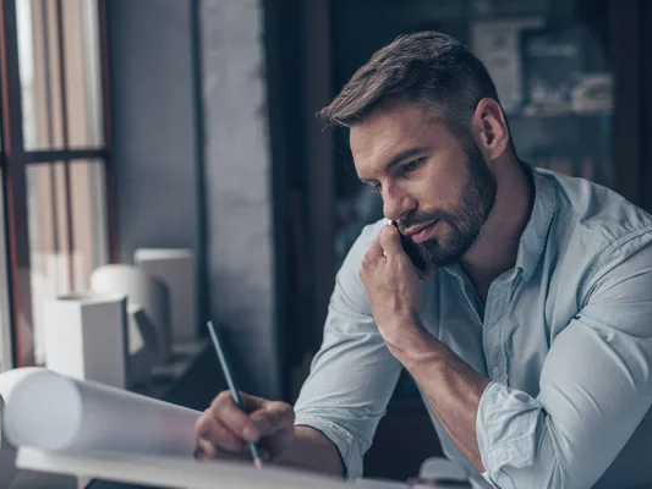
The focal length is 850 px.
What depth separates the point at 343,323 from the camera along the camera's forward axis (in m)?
1.40

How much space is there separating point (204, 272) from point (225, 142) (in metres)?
0.38

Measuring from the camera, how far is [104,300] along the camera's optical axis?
1541 millimetres

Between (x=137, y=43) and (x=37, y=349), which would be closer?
(x=37, y=349)

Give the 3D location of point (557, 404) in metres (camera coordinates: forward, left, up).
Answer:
(1.09, -0.30, -0.21)

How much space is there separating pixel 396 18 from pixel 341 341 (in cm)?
158

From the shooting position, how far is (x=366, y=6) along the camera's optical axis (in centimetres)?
265

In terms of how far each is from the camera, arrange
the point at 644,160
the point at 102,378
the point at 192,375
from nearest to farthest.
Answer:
the point at 102,378 → the point at 192,375 → the point at 644,160

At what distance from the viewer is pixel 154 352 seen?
1.86 meters

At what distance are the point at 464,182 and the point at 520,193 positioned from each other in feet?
0.40

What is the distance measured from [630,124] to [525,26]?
447mm

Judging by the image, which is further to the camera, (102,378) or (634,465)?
(102,378)

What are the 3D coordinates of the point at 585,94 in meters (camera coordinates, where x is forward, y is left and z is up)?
(2.64, -0.81, 0.47)

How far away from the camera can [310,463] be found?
3.99ft

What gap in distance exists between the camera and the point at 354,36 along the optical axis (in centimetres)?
266

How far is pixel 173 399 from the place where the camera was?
1860mm

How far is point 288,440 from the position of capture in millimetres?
1093

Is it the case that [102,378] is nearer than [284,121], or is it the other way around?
[102,378]

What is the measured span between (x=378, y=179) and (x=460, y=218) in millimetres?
141

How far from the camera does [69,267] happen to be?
6.66ft

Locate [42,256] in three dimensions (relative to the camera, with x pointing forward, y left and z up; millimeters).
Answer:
(1864, 627, -26)

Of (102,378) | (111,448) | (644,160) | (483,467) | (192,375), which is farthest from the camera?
(644,160)

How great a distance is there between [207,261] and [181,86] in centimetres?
50
